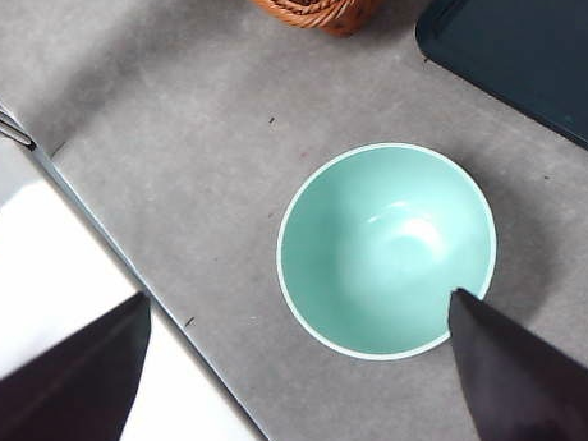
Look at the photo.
With respect to the fingers, the teal bowl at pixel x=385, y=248 is located on the right.
Projected onto the approach axis, the distance from the fingertips to the teal bowl comes to 0.214 m.
